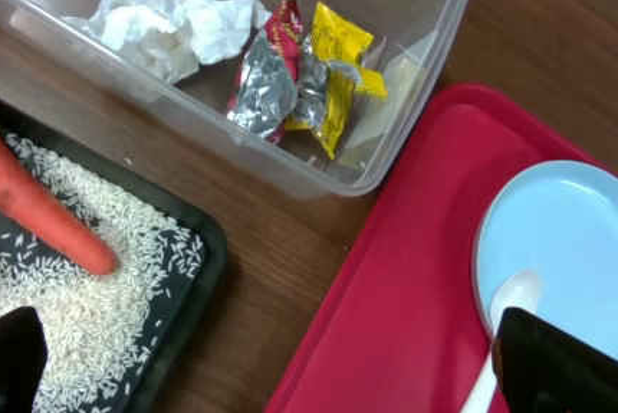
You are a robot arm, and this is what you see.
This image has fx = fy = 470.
> How far away is the tissue seen at (173, 29) from the hand's fingertips, in cm? Round it. Answer in JSON.
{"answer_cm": 24}
> How far are the pincers' tips from the plate seen at (571, 228), in cm? Round it. Answer in JSON.
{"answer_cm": 38}
